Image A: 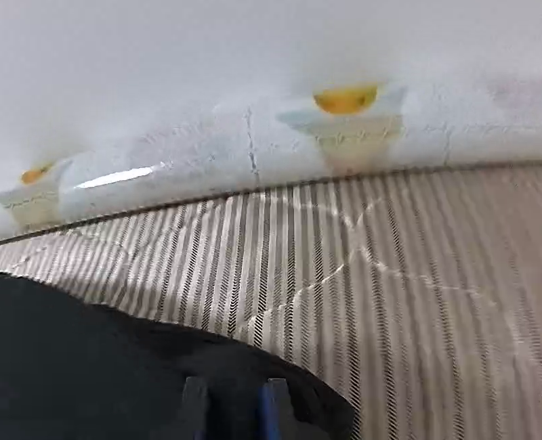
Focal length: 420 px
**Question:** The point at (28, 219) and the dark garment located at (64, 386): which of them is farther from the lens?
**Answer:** point at (28, 219)

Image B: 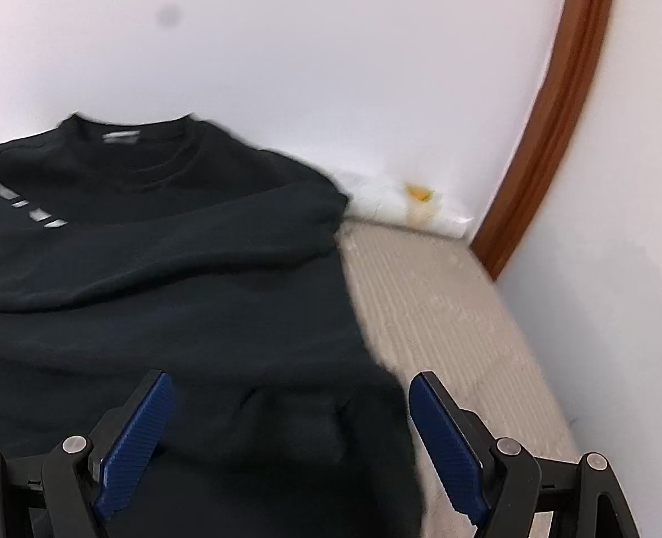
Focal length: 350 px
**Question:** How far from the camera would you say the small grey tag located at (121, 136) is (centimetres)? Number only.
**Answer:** 32.9

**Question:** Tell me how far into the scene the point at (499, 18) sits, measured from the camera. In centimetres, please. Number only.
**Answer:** 34.1

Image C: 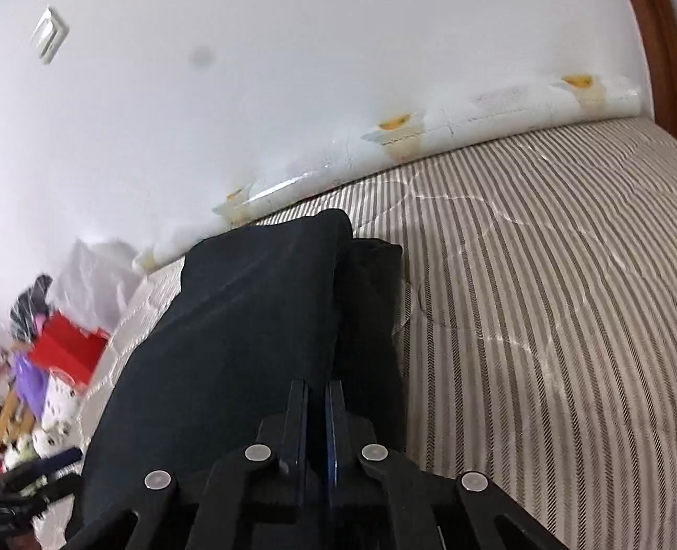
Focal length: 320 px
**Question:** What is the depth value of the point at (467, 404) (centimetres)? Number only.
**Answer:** 16.0

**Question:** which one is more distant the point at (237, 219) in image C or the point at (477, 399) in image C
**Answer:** point at (237, 219) in image C

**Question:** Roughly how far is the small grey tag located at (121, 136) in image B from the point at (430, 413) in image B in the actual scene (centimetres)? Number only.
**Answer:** 41.2

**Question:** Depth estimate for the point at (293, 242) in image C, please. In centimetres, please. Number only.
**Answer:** 21.5

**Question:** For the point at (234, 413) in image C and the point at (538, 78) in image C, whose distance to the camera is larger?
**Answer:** point at (538, 78) in image C

